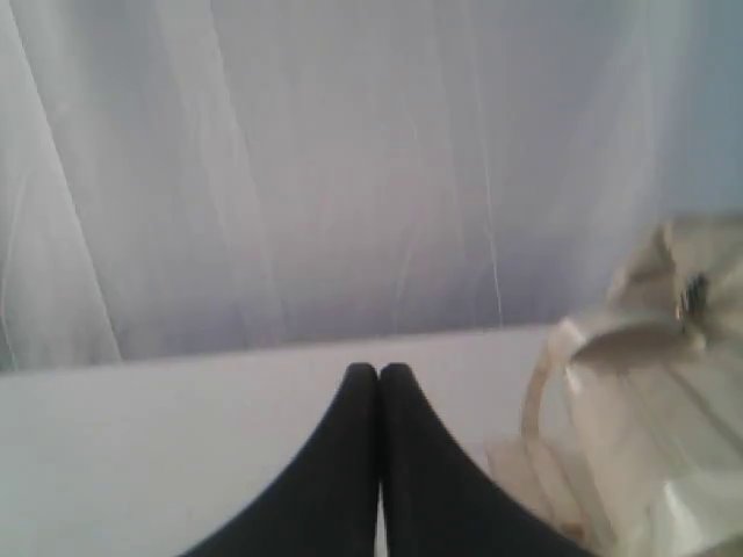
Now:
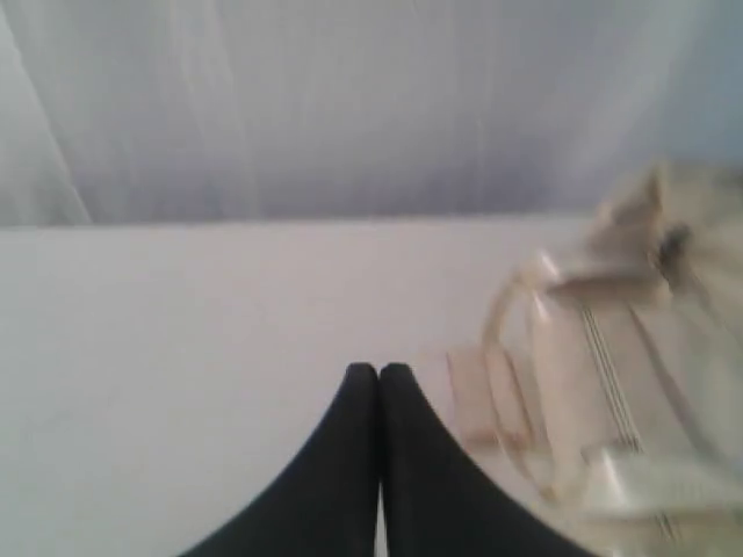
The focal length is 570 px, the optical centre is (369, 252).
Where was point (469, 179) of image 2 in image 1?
[487, 296]
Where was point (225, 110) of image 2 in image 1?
[255, 240]
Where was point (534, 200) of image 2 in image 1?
[556, 316]
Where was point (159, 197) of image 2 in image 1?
[188, 333]
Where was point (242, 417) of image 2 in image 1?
hidden
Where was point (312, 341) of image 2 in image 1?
hidden
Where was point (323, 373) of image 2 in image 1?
hidden
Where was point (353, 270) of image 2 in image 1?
hidden
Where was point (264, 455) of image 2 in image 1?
hidden
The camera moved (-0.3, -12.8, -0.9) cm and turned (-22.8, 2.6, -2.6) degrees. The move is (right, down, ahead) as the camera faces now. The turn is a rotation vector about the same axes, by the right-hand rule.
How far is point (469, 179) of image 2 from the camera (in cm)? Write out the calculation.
In image 1: (487, 296)
Lens distortion: small
With the camera's turn undone = (487, 296) rotated by (22.8, -2.6, 2.6) degrees = (468, 68)
Shift in y = 68 − 179 = -111 px
Pixels from centre = 68 − 252 = -184 px
Depth = (focal length × move down − pixels from centre × move ahead) / shift = (570 × (-12.8) − (-184) × (-0.9)) / (-111) = (-7296 − 165.6) / (-111) = -7461.6 / (-111) = 67.2 cm
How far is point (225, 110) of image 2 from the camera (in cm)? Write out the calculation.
In image 1: (255, 240)
Lens distortion: small
With the camera's turn undone = (255, 240) rotated by (22.8, -2.6, 2.6) degrees = (221, -10)
Shift in y = -10 − 110 = -120 px
Pixels from centre = -10 − 252 = -262 px
Depth = (focal length × move down − pixels from centre × move ahead) / shift = (570 × (-12.8) − (-262) × (-0.9)) / (-120) = (-7296 − 235.8) / (-120) = -7531.8 / (-120) = 62.8 cm
